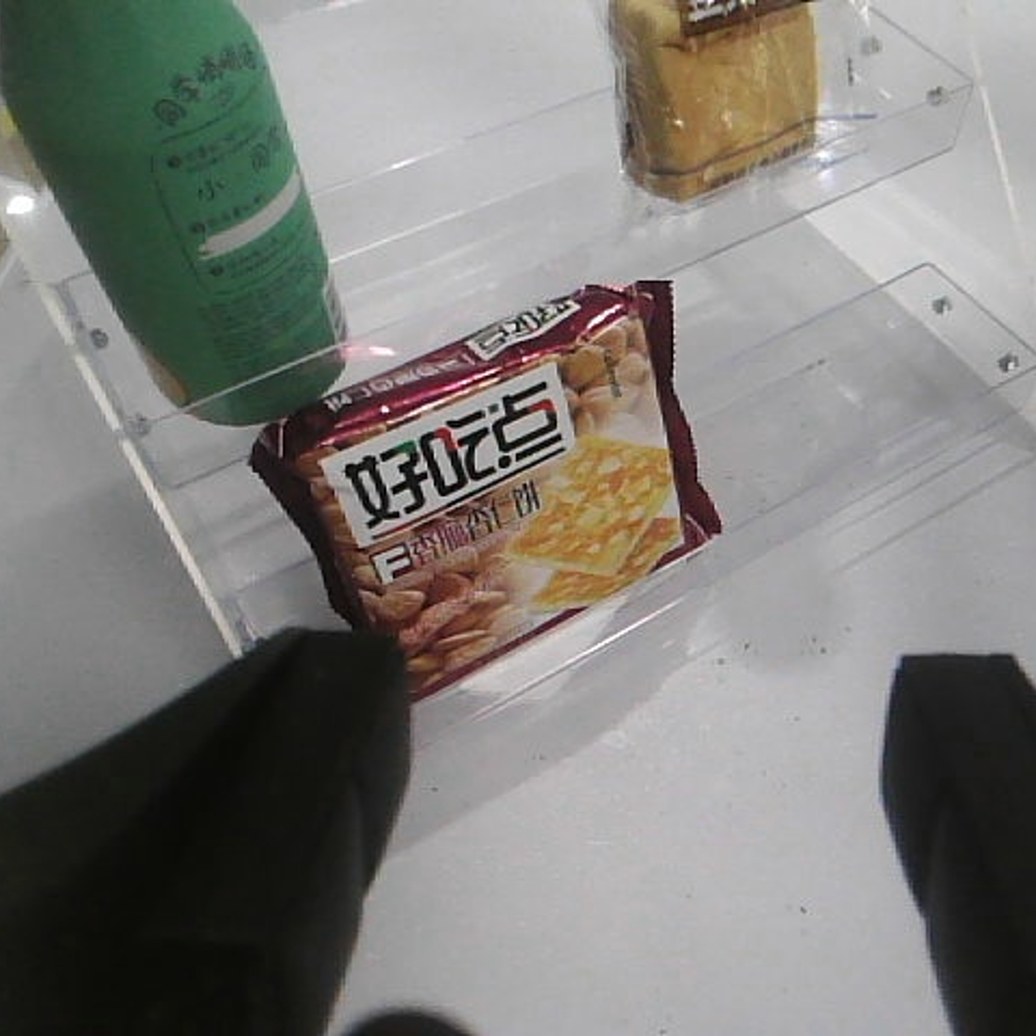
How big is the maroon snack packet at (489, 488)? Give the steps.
Real size ≈ 13.5 cm
Opposite edges: (323, 572), (676, 396)
Apparent size = √((676 − 323)² + (572 − 396)²) = 394 px
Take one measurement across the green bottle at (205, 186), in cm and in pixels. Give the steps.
Real size ≈ 6.2 cm
Opposite edges: (75, 230), (294, 157)
Apparent size = √((294 − 75)² + (230 − 157)²) = 231 px
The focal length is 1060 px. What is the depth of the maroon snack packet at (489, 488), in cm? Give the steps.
Distance = focal length × real size ÷ apparent size = 1060 × 13.5 ÷ 394 = 36.3 cm
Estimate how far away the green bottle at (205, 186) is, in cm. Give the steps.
Distance = focal length × real size ÷ apparent size = 1060 × 6.2 ÷ 231 = 28.5 cm
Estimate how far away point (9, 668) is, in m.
0.412
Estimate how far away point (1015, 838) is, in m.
0.083
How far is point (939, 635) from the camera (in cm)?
42.4
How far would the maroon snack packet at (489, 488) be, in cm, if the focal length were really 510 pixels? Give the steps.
Distance = focal length × real size ÷ apparent size = 510 × 13.5 ÷ 394 = 17.5 cm
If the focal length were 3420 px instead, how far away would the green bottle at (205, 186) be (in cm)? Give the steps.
Distance = focal length × real size ÷ apparent size = 3420 × 6.2 ÷ 231 = 91.8 cm
